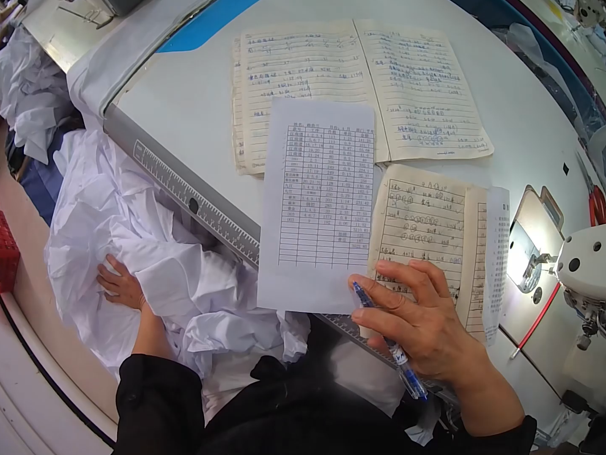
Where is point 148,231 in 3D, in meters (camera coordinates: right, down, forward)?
(-0.264, 0.007, 0.393)

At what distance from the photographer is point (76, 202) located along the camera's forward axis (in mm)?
376

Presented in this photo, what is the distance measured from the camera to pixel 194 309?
1.245 feet

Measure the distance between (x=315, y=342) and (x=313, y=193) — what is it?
308 millimetres

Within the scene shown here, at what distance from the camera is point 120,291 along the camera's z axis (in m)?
0.41

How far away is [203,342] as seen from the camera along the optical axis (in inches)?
13.33

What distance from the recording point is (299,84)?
0.24 metres

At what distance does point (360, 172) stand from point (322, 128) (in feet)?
0.18

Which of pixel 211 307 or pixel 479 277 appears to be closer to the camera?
pixel 479 277

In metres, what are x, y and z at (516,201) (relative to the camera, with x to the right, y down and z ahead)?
(0.270, -0.032, 0.247)

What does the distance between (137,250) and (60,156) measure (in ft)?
1.85

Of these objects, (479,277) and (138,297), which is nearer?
(479,277)

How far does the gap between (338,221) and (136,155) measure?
243 millimetres

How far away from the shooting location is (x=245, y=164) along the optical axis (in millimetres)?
238

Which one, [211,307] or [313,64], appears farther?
[211,307]

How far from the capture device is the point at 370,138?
0.24m

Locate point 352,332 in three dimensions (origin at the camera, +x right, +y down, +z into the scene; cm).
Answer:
(5.1, 10.9, 25.2)

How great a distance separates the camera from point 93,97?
0.25 m

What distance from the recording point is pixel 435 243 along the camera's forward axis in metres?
0.24

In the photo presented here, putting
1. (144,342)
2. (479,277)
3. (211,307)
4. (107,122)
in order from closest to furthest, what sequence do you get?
(479,277), (107,122), (144,342), (211,307)

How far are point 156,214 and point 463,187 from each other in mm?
428

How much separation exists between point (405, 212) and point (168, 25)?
398 mm

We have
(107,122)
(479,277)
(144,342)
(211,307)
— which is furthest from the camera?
(211,307)
